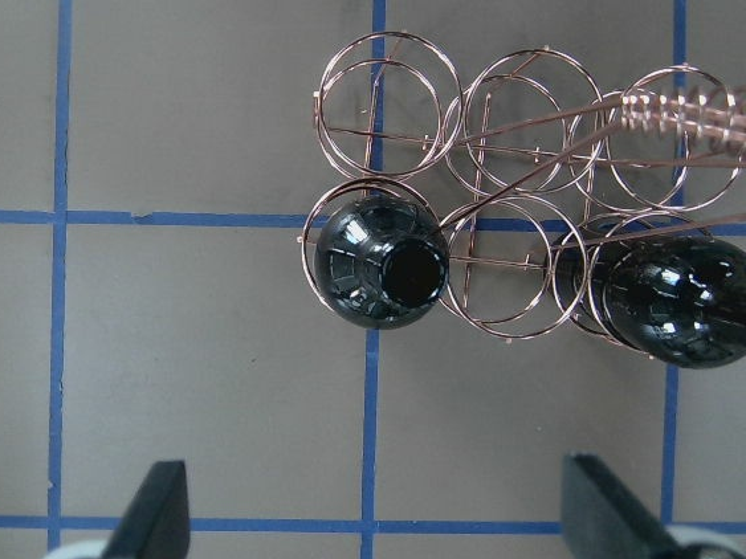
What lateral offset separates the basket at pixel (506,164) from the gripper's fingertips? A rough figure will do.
Right: 128 mm
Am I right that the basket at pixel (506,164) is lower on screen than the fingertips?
No
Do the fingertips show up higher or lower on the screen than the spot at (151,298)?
Lower
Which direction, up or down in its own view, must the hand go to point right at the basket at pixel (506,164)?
Up
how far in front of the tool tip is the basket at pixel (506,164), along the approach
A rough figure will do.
324 mm
